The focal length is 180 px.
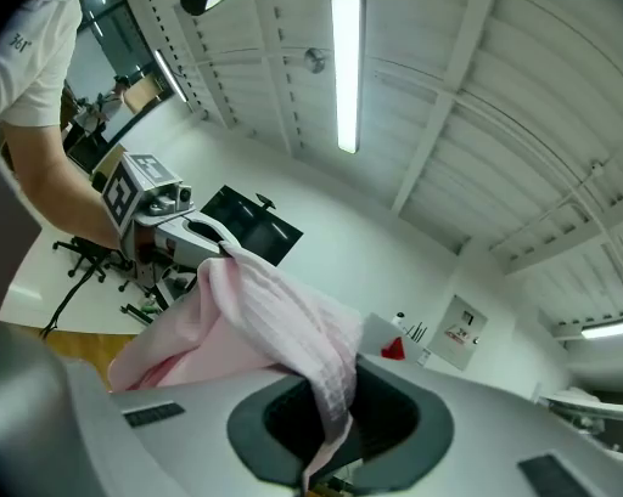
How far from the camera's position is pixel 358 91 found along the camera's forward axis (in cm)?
96.4

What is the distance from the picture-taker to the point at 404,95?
3.511 feet

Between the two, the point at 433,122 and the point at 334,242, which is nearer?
the point at 433,122

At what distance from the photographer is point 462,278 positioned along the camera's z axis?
140.0cm

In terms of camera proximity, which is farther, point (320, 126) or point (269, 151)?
point (269, 151)

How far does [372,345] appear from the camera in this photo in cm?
105.6

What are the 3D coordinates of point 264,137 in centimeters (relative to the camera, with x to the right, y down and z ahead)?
(-82.8, -186.0, 289.5)

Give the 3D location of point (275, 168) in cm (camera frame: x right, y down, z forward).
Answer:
(-52.4, -113.1, 252.8)

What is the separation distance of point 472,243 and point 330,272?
159.2cm

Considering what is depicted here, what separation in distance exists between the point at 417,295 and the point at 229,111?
167.00 inches

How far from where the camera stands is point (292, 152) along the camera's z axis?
2.524 metres

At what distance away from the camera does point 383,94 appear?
117.7 centimetres

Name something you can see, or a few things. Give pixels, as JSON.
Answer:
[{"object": "pink cloth", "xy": [279, 317]}]

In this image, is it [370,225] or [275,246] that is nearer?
[275,246]

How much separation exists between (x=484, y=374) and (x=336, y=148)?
9.571 feet

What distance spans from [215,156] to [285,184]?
5.170ft

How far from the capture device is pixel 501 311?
3.852 ft

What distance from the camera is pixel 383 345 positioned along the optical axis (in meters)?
1.040
